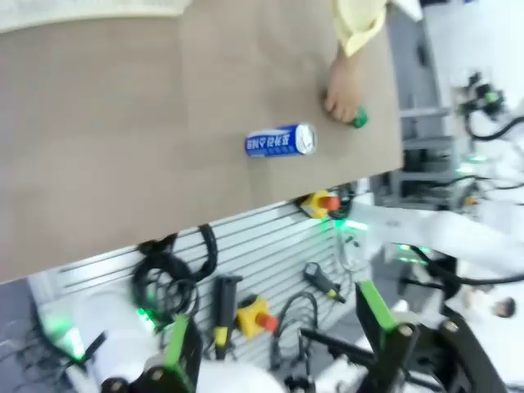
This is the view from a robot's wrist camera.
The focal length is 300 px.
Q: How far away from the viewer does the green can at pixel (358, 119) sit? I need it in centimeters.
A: 70 cm
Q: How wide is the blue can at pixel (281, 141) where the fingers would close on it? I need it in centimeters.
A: 5 cm
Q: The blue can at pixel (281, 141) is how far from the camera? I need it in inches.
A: 18 in
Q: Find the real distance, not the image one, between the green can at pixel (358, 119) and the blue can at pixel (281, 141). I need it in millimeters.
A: 337 mm
